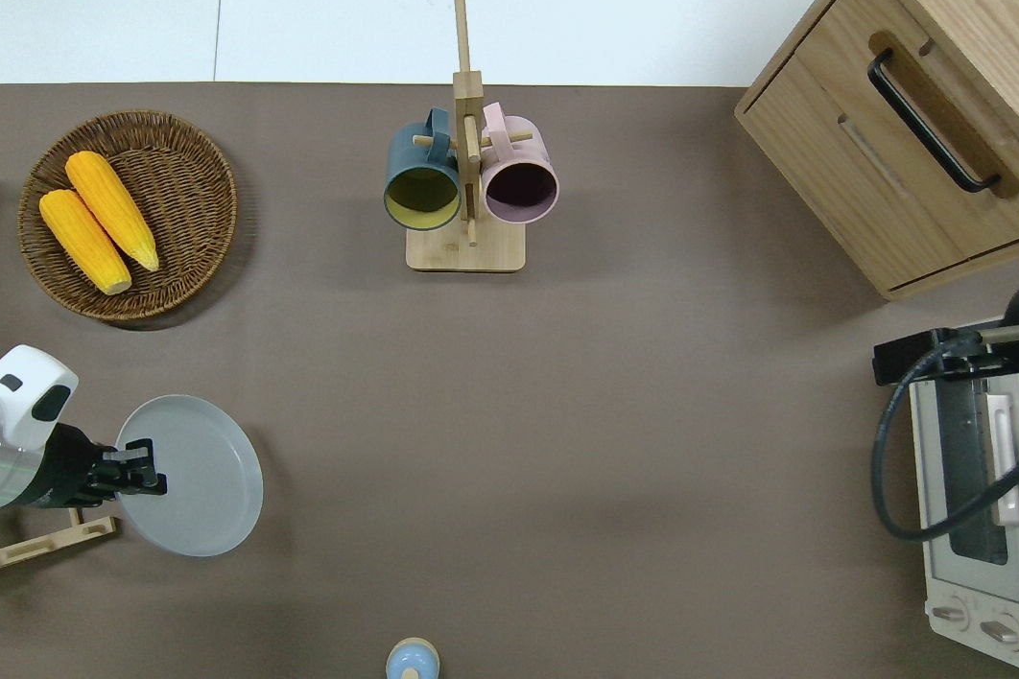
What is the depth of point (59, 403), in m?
0.537
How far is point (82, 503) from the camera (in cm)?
65.4
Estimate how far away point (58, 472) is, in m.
0.554
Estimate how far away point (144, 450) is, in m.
0.620
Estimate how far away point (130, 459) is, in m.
0.618
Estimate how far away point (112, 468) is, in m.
0.607
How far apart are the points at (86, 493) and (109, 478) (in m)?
0.026
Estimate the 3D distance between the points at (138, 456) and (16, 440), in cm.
11.9
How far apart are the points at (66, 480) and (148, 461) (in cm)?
6.9
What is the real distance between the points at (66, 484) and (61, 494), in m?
0.010
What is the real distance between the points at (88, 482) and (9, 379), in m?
0.127
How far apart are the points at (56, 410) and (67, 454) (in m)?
0.049
